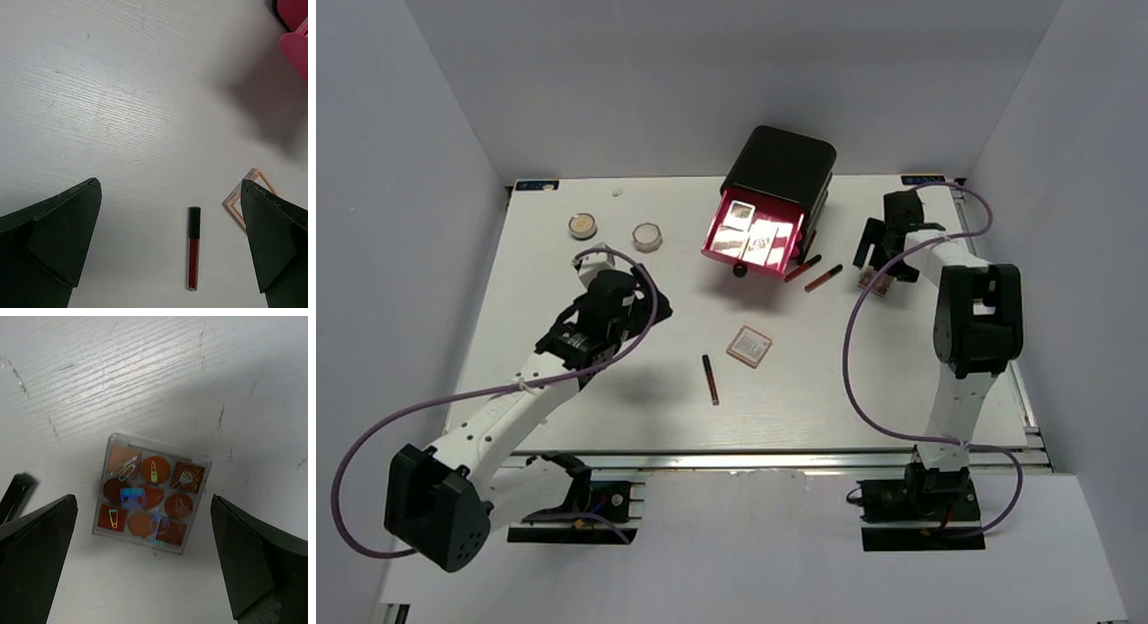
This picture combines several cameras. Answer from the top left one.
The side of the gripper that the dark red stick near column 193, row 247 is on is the right.
